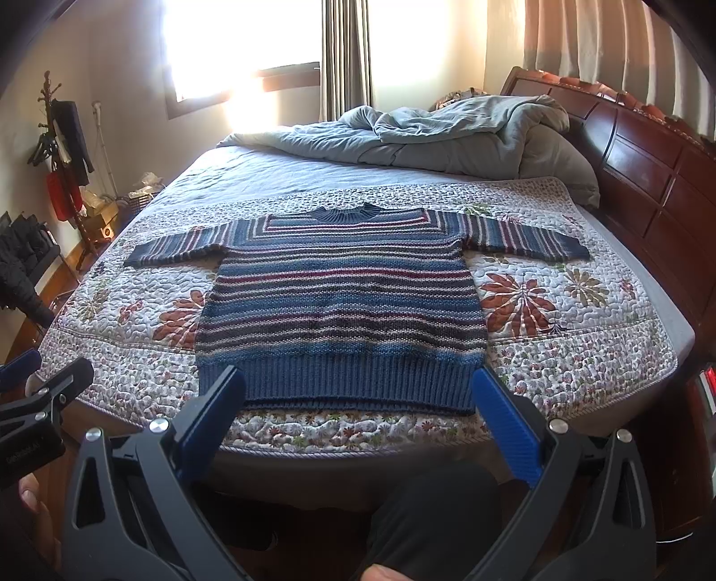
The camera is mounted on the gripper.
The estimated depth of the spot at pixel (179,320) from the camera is 0.465 meters.
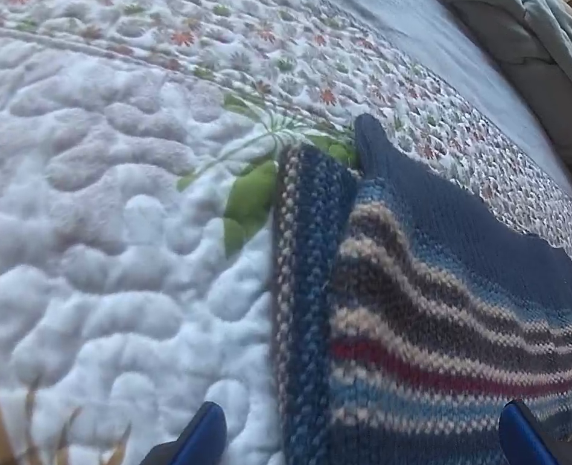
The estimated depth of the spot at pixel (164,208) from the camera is 0.137 meters.
